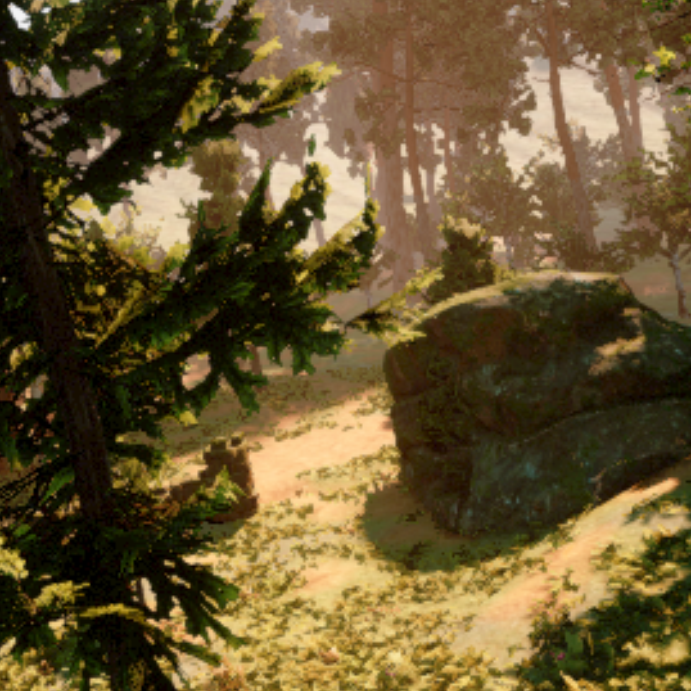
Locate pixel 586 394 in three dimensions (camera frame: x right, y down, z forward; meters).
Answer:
(4.60, 0.81, 17.74)

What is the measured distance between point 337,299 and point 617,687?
174ft

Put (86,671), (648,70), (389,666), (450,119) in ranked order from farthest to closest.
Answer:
(450,119)
(648,70)
(389,666)
(86,671)

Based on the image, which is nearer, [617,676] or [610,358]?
[617,676]

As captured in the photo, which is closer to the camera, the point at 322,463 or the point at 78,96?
the point at 78,96

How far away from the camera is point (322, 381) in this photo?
3697 cm

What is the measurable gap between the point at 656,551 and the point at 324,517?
30.5ft

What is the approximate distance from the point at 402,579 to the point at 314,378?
2106 centimetres

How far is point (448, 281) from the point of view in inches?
914

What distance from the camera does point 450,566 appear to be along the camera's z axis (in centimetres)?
1712

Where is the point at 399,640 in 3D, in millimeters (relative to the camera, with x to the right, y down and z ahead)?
(724, 4794, 14829)

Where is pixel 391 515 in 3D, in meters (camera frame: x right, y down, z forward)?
(0.89, 3.90, 20.92)

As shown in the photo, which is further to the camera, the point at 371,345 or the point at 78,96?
the point at 371,345

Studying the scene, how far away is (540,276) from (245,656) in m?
9.70

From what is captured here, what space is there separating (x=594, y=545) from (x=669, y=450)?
10.1ft

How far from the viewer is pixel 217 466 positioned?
857 inches

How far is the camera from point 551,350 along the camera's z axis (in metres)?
18.2

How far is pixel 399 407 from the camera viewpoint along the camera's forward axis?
68.2 ft

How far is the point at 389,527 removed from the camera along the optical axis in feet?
66.0

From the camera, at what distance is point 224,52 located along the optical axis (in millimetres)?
7152

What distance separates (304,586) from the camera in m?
17.7

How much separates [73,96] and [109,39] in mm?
1372

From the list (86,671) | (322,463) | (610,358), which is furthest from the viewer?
(322,463)
